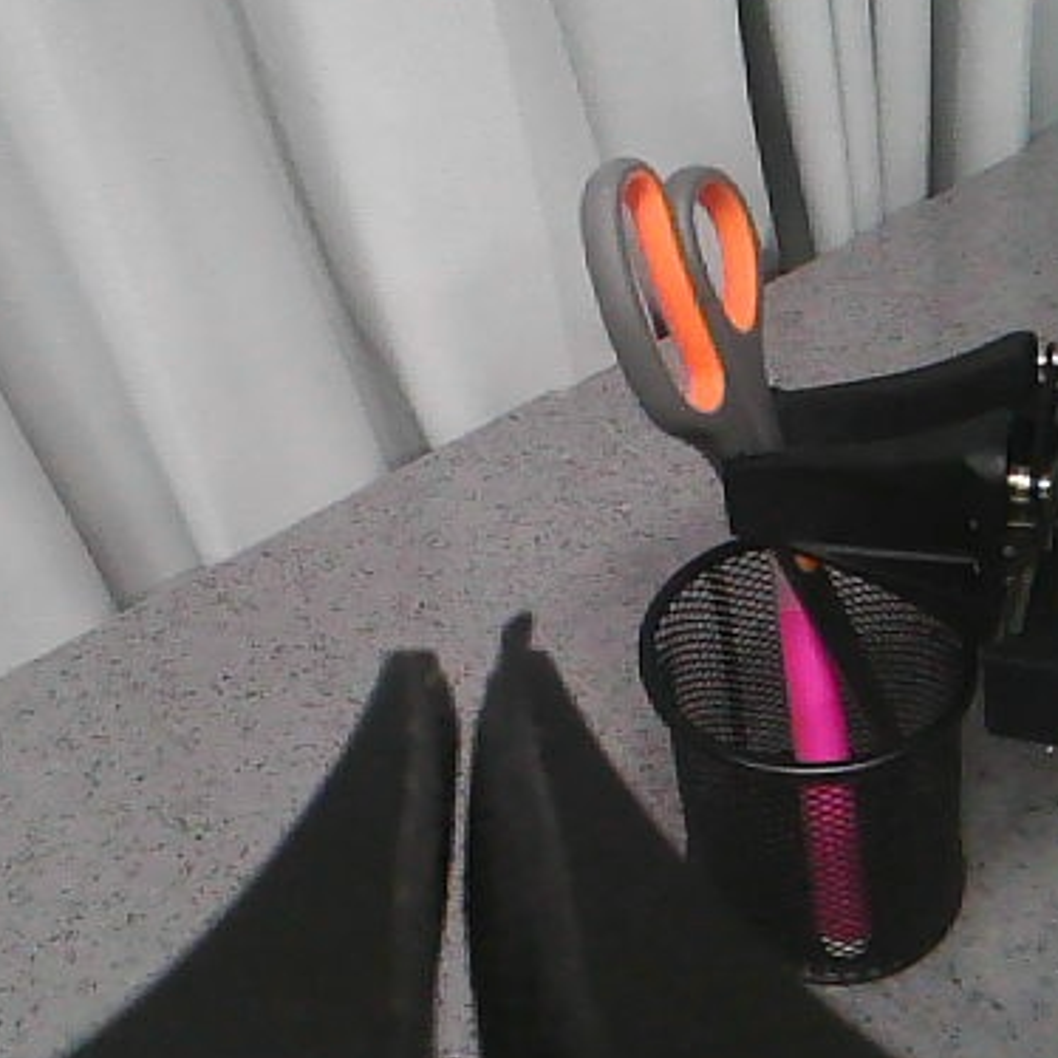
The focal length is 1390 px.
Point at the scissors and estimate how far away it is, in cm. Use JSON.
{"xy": [643, 241], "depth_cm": 32.8}
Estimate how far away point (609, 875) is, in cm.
7.9
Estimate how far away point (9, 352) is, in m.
0.536
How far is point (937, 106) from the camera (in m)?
0.762
